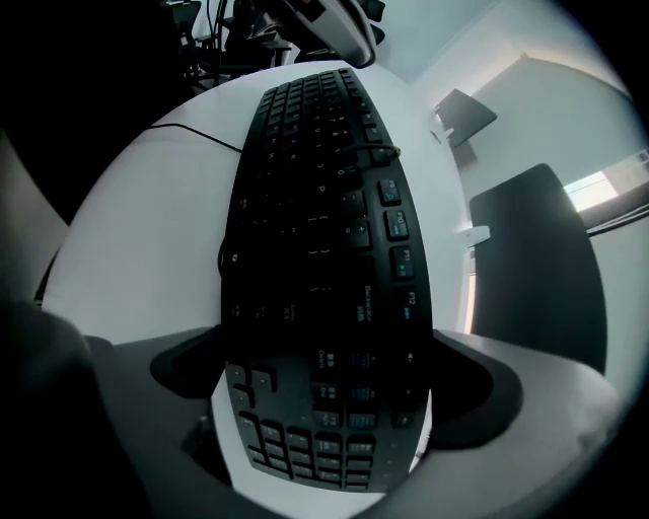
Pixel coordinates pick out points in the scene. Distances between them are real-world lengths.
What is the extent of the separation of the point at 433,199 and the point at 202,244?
1.075ft

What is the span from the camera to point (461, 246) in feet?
0.82

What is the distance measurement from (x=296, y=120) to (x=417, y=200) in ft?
0.64

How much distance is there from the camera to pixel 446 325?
187 mm

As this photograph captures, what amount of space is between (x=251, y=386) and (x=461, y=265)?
365 millimetres

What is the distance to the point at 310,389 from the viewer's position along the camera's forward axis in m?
0.08

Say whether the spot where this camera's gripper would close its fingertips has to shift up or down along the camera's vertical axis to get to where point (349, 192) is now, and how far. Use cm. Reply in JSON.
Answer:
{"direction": "up", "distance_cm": 9.7}

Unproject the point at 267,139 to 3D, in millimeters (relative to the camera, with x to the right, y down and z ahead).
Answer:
(-51, -108, 117)

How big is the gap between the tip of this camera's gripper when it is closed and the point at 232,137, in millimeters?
184

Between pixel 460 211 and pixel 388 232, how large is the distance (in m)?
0.37

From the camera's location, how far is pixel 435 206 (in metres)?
0.23

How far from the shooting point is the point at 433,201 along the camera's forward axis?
228 millimetres

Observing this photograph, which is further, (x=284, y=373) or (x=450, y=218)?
(x=450, y=218)

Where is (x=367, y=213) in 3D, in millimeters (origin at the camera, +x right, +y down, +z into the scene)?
(29, -28, 96)

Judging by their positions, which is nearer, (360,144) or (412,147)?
(360,144)

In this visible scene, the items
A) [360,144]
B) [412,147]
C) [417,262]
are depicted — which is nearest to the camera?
[417,262]

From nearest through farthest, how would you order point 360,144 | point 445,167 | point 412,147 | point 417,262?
point 417,262 → point 360,144 → point 412,147 → point 445,167

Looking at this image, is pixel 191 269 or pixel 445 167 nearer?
pixel 191 269

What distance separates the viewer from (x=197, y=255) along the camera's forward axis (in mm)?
89

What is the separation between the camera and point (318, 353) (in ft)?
0.27

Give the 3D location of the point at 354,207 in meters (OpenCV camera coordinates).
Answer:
(0.021, -0.032, 0.097)

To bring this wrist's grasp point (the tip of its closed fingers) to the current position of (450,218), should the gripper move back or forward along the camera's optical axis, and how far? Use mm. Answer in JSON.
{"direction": "forward", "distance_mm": 142}

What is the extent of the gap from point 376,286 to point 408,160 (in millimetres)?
256

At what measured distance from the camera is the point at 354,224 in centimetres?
9.6

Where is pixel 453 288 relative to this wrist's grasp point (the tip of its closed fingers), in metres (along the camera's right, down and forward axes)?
(0.229, 0.002, 0.103)

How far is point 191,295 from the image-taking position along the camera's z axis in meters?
0.08
